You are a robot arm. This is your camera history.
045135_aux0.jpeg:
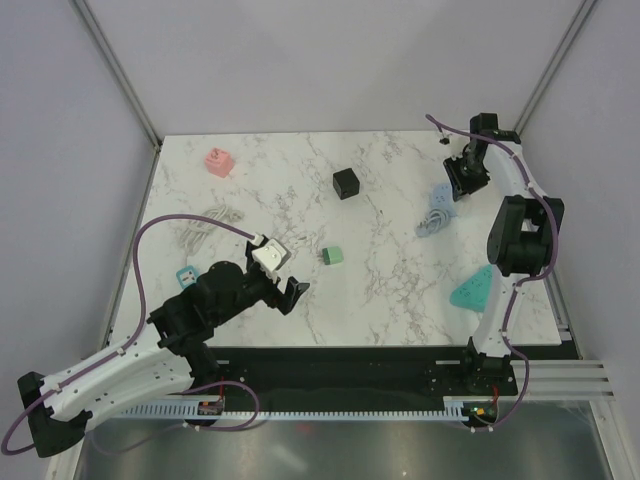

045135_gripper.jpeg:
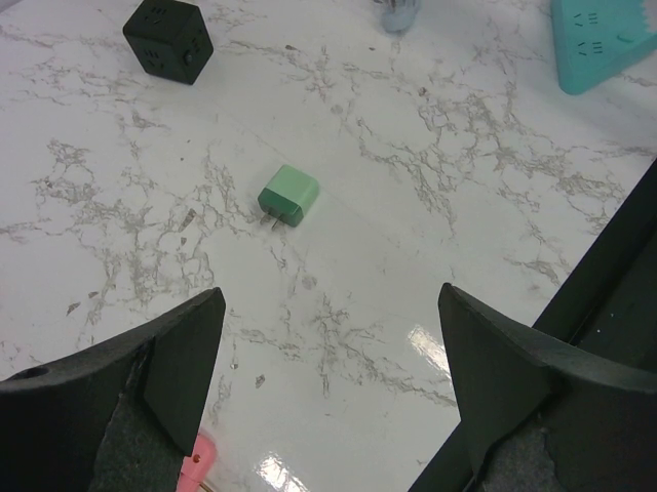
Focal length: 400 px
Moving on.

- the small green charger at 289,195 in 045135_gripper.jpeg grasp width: 5 cm
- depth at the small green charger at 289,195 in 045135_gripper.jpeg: 36 cm
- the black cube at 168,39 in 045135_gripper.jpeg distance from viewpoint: 40 cm
